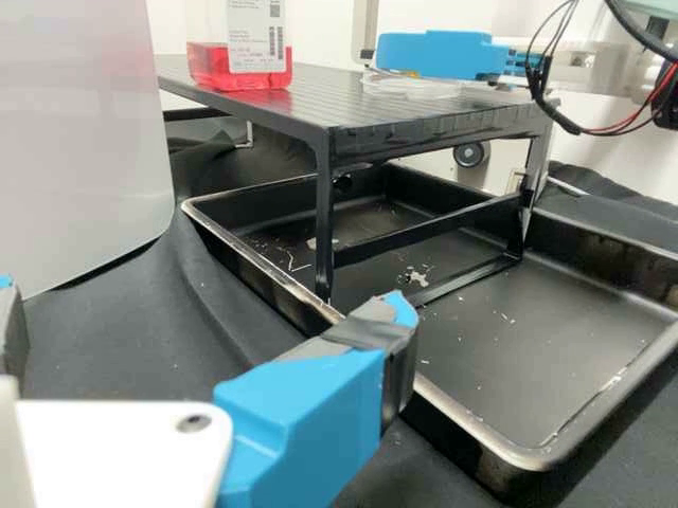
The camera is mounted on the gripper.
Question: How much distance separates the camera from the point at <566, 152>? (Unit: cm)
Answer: 70.3

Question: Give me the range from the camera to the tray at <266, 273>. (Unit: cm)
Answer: 33.8

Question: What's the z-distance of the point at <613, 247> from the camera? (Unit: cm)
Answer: 39.7

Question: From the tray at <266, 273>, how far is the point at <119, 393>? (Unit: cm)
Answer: 11.8

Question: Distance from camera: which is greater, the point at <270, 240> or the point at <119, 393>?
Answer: point at <270, 240>

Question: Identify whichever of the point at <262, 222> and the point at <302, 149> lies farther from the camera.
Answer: point at <302, 149>

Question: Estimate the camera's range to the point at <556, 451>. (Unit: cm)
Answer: 19.7

